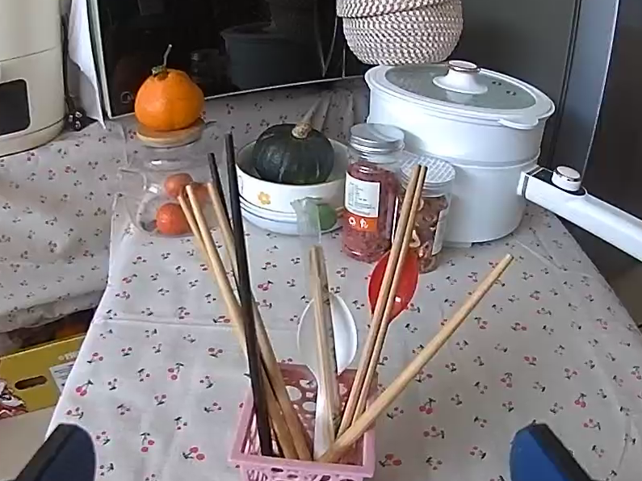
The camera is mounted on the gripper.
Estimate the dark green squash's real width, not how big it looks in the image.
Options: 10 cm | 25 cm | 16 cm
10 cm

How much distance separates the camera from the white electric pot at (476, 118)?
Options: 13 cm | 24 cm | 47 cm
47 cm

